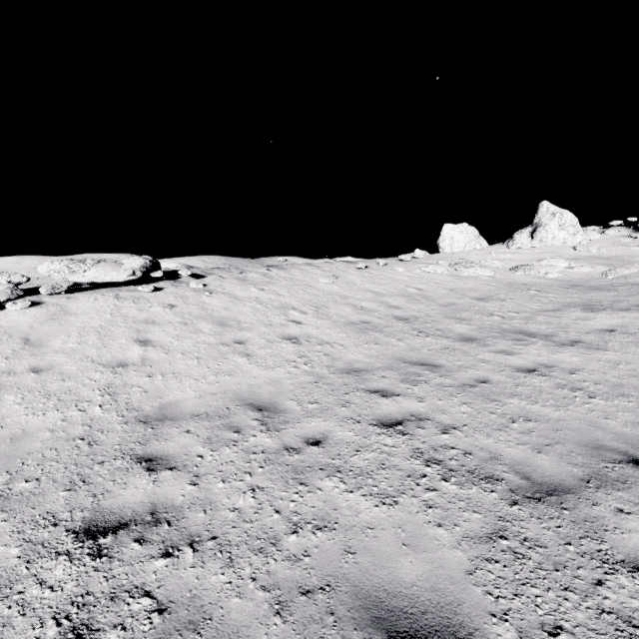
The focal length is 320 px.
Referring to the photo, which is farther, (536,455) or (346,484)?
(536,455)

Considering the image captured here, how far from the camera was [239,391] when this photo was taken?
650 centimetres

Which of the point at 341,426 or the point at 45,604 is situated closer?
the point at 45,604

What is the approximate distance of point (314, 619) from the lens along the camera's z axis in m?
2.71

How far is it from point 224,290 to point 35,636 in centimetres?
1026

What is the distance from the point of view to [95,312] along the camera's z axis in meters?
9.17

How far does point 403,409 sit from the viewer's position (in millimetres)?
5844

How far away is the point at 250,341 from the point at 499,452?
603cm

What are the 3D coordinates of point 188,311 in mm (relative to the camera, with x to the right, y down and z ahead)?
(-4093, -265, 9961)

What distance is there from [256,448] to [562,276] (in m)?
16.5

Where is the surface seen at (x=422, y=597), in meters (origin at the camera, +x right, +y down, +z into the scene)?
(0.92, 2.48, 2.85)

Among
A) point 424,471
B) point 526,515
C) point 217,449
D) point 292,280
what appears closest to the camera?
point 526,515

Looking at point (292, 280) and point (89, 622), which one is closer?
point (89, 622)

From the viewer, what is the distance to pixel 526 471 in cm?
433

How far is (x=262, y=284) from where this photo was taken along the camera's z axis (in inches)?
526

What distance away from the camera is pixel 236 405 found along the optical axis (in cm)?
599

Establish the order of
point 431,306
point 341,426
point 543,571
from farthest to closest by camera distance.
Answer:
point 431,306 > point 341,426 > point 543,571

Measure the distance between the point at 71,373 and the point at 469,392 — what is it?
8.08m

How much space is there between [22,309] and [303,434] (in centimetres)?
894

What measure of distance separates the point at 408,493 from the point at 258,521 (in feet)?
6.14

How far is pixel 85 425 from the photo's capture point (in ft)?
17.3

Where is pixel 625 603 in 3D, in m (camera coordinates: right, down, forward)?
(2.63, 2.44, 2.75)

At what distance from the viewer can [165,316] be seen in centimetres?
948
